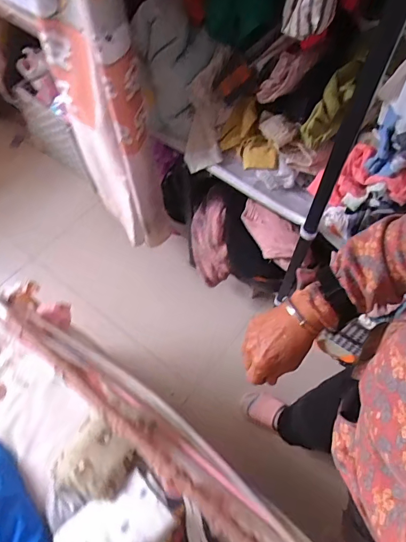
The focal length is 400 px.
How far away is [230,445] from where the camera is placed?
1.26 m

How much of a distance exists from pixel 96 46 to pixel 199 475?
0.85 meters

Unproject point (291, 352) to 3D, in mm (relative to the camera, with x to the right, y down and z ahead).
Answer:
(111, 102, 491)

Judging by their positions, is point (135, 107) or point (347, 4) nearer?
point (347, 4)

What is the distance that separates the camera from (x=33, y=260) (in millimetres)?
1727

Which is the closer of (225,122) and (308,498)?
(225,122)

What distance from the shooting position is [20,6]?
1197mm

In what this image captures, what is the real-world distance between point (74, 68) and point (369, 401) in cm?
93.2

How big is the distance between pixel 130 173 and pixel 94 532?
2.587 ft

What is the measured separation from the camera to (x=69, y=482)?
0.72 metres

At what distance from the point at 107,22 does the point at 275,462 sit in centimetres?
122.4

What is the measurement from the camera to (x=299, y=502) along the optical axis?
1202 millimetres

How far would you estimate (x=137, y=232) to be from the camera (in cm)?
135.1

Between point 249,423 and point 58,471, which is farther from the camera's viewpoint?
point 249,423

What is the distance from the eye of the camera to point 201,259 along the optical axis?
126.5 cm

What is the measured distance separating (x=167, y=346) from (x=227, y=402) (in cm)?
30.4

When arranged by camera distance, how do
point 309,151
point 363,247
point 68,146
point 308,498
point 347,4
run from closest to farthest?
point 363,247 < point 347,4 < point 309,151 < point 308,498 < point 68,146

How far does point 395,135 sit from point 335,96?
16.5 cm

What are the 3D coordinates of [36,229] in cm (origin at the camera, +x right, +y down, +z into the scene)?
(-68.3, -17.1, 172.0)

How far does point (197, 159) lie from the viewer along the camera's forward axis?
101.6 centimetres

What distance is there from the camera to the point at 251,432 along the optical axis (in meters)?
1.27

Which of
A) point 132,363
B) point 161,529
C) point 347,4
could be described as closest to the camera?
point 161,529

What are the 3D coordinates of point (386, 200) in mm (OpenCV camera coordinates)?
(389, -148, 818)
